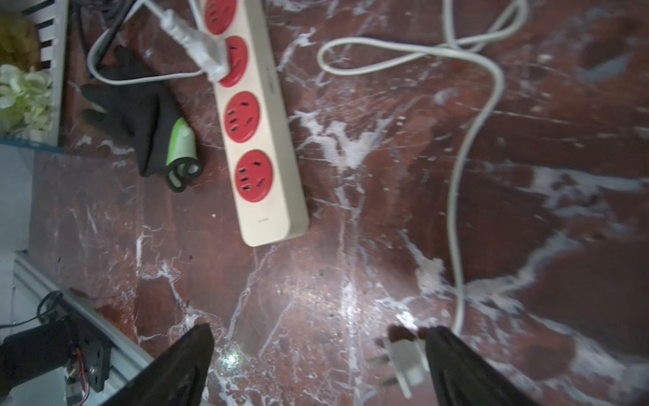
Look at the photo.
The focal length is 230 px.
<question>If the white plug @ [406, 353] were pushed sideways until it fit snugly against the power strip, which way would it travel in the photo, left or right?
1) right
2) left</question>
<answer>2)</answer>
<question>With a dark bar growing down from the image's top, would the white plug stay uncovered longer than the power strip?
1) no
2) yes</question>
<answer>2)</answer>
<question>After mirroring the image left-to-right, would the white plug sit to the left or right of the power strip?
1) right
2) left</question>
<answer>2)</answer>
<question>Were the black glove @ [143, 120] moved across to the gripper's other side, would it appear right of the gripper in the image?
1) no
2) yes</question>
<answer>2)</answer>
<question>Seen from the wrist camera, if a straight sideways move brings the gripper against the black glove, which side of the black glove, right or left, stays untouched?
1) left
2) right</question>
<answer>1)</answer>
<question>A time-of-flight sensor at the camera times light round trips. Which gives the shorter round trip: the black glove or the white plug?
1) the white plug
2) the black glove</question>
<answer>1)</answer>
